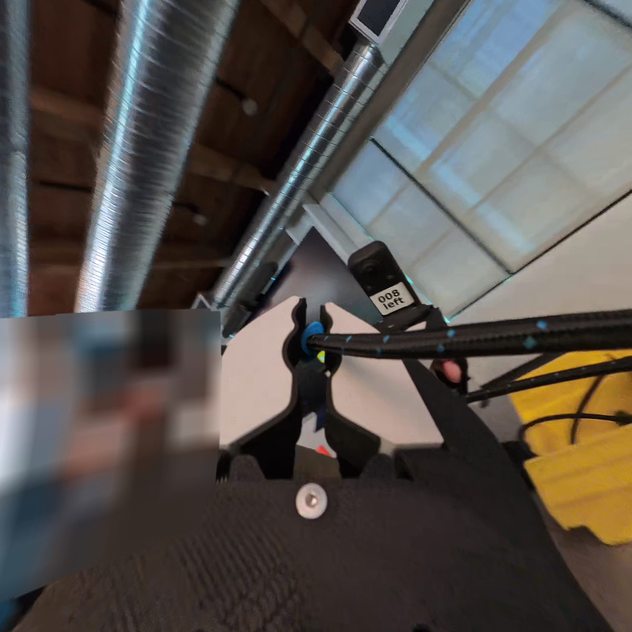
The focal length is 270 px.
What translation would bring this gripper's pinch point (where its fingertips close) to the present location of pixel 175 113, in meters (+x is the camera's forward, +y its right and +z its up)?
(1.384, -0.806, 1.160)

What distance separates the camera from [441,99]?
2.52 meters

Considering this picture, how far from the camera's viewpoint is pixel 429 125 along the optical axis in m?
2.61

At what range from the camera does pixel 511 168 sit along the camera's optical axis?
7.637 ft

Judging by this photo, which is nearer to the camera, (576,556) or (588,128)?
(576,556)

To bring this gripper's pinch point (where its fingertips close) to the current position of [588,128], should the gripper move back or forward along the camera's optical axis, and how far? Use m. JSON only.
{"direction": "forward", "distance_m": 1.891}

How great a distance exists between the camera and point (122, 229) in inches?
75.72

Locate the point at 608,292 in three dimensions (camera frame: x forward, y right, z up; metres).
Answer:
(2.082, 2.296, 0.185)

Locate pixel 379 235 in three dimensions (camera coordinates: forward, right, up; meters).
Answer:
(3.077, 0.739, 0.934)

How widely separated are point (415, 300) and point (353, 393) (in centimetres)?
24.1

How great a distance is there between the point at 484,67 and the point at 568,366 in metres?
3.12

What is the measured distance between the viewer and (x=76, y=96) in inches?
69.49

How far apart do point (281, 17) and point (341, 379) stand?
9.080ft

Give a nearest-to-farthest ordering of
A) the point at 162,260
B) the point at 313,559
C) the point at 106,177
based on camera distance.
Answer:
the point at 313,559
the point at 106,177
the point at 162,260

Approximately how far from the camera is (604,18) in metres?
1.90

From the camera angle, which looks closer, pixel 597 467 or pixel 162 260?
pixel 597 467

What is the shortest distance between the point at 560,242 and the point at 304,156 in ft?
7.68

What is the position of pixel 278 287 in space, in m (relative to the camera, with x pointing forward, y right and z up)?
(2.016, -0.284, 0.214)

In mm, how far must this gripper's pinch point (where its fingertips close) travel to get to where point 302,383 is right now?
2023

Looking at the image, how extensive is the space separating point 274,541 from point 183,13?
1.95 metres

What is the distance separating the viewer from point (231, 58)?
2.10 meters

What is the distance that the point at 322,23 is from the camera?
2.30 m

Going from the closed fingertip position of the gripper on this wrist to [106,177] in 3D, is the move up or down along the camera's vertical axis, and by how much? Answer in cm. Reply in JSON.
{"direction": "up", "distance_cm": 87.6}

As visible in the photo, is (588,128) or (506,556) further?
(588,128)

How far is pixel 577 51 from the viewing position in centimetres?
199.5

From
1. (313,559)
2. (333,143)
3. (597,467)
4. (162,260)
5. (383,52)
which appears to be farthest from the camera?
(162,260)

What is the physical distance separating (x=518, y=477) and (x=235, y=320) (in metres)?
2.26
